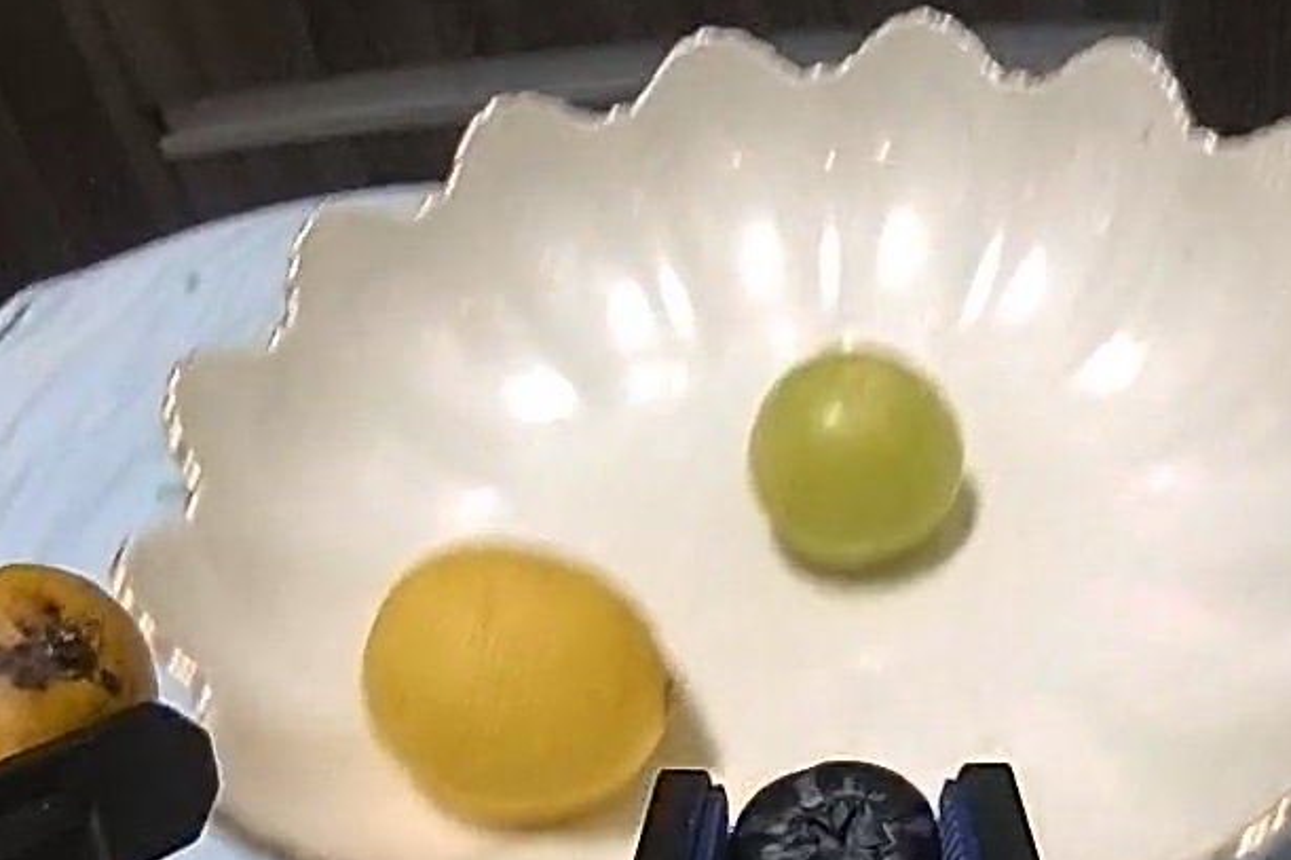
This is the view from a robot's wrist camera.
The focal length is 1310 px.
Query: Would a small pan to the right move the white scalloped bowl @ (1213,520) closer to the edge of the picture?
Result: No.
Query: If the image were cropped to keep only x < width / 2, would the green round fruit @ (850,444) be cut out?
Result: Yes.
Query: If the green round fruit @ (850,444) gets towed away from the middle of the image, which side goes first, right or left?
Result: Right.
